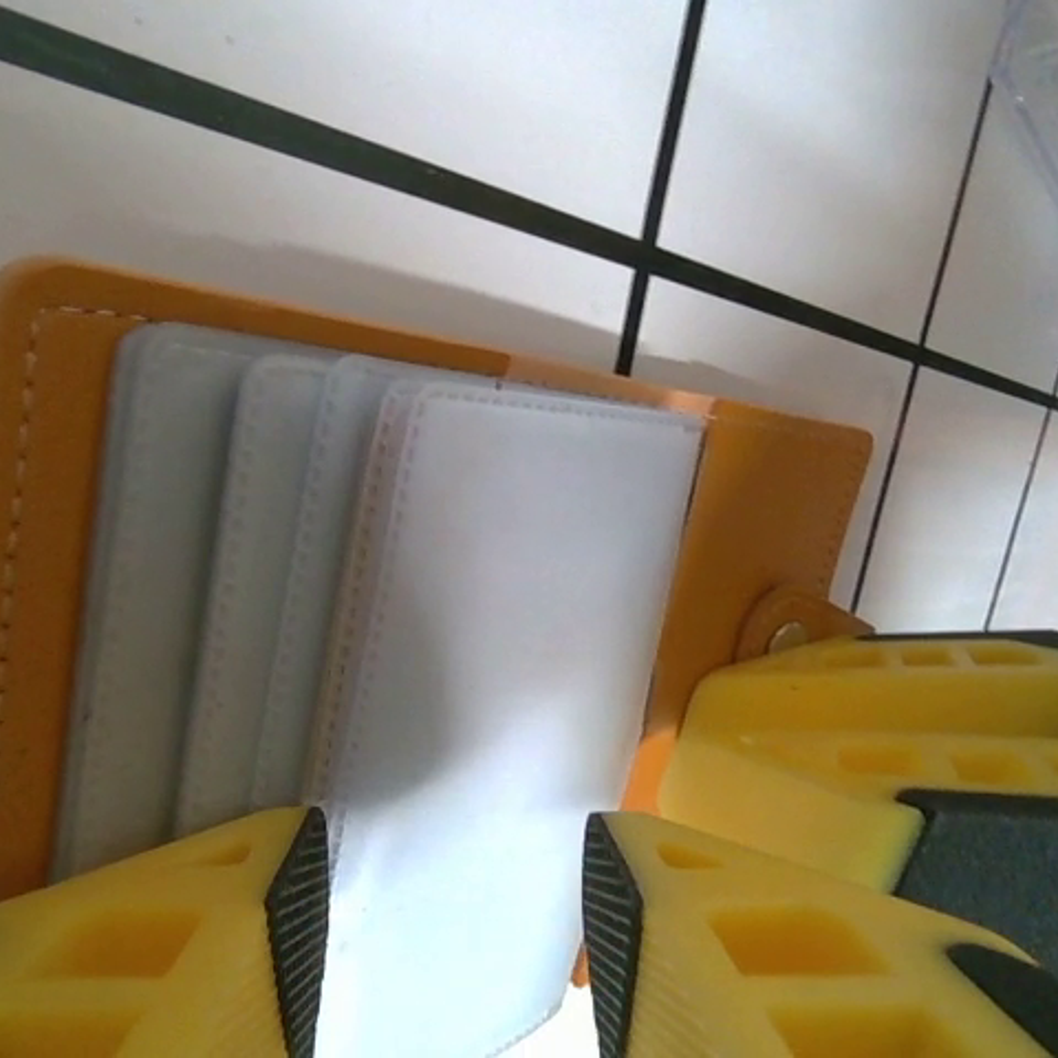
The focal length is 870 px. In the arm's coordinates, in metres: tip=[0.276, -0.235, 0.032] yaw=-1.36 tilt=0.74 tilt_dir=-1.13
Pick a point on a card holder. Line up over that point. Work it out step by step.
Card holder: pixel (516, 538)
Going straight down, the gripper lands at: (400, 809)
Offset right in the picture: about 0.016 m
Offset up in the picture: about 0.029 m
Picture right, in the arm's axes = (cos(yaw), sin(yaw)) = (cos(-1.36), sin(-1.36)) = (0.209, -0.978)
Picture up, in the arm's axes = (-sin(yaw), cos(yaw)) = (0.978, 0.209)
Move = offset right * picture right + offset up * picture up = 0.016 * (0.209, -0.978) + 0.029 * (0.978, 0.209) = (0.032, -0.010) m
Goal = tip + move = (0.276, -0.235) + (0.032, -0.010) = (0.308, -0.245) m
Distance to move = sqrt(0.032^2 + (-0.010)^2) = 0.034 m
Already lined up (within 0.02 m)? 0.034 >= 0.02, so no
